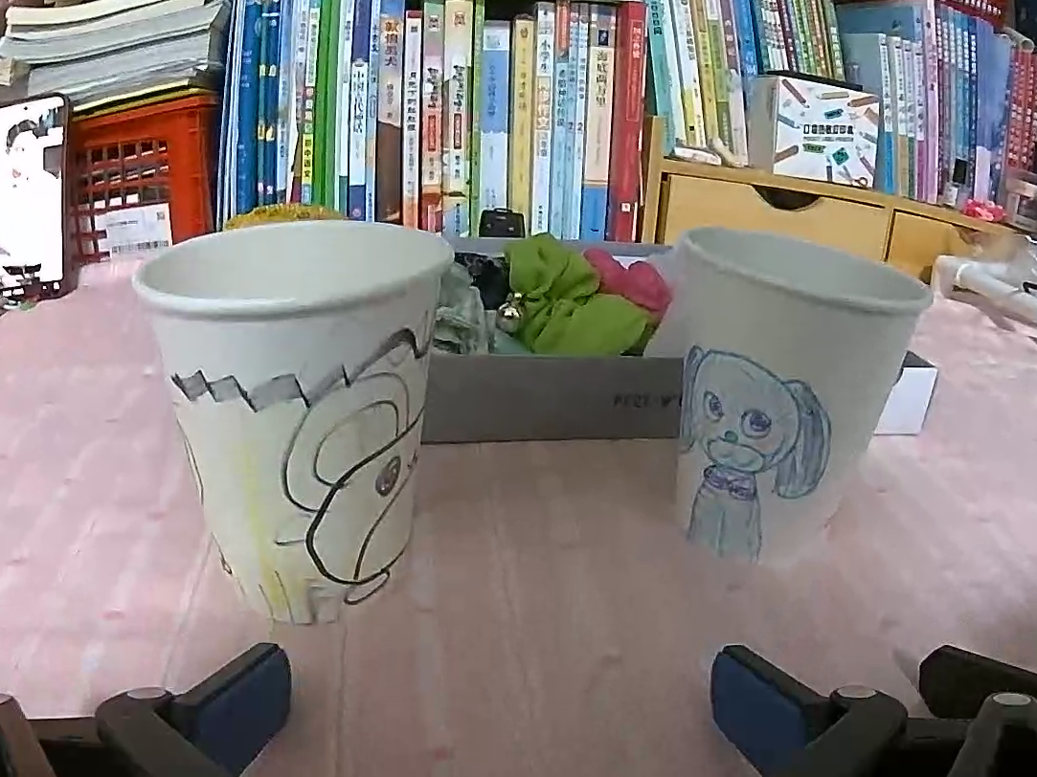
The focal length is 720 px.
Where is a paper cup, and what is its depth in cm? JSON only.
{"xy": [296, 412], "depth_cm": 14.5}
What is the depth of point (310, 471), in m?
0.15
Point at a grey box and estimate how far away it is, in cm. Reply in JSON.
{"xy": [540, 393], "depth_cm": 26.3}
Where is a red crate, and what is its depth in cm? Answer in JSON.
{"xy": [126, 173], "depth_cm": 48.8}
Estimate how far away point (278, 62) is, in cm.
48.8
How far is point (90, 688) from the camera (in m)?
0.15
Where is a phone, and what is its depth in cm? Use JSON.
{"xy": [26, 195], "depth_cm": 43.0}
